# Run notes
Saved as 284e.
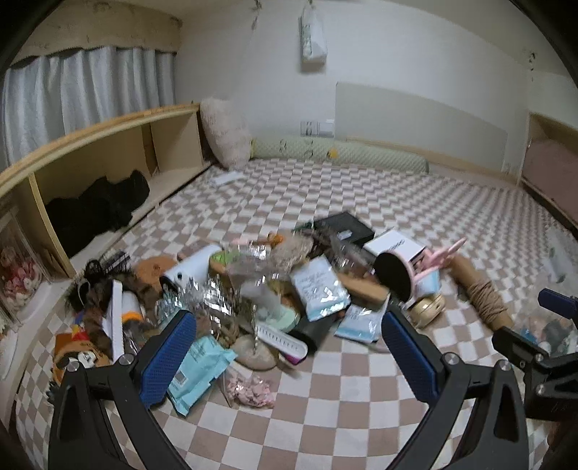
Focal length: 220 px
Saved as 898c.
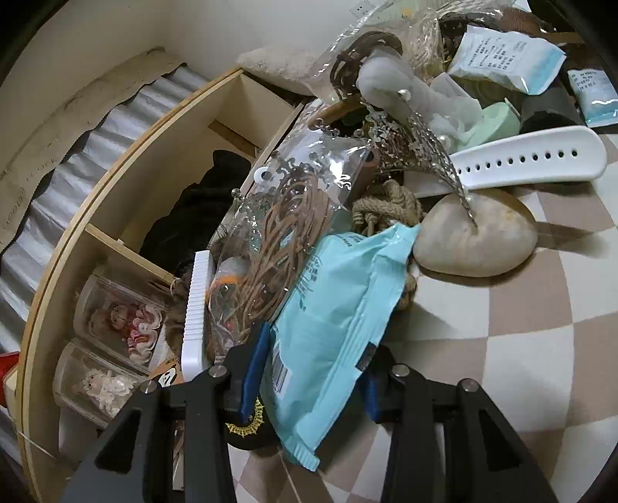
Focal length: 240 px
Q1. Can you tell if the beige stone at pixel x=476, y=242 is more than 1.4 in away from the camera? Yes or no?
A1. Yes

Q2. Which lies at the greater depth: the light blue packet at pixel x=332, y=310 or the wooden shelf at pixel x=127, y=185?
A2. The wooden shelf

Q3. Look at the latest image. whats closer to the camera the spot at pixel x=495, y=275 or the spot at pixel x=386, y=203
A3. The spot at pixel x=495, y=275

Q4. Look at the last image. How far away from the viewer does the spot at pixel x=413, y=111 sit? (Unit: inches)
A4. 4 in

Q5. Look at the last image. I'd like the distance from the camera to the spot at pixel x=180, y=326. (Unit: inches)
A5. 7 in

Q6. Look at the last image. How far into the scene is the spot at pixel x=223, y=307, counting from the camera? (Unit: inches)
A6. 6 in

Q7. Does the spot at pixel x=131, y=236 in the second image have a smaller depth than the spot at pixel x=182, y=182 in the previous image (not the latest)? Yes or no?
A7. Yes

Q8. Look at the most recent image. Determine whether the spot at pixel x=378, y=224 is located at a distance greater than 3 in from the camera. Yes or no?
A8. Yes

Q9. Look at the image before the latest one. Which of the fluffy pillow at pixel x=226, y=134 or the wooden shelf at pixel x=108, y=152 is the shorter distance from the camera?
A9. The wooden shelf

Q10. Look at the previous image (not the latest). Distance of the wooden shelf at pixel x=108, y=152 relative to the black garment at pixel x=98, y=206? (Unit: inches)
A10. 13 in

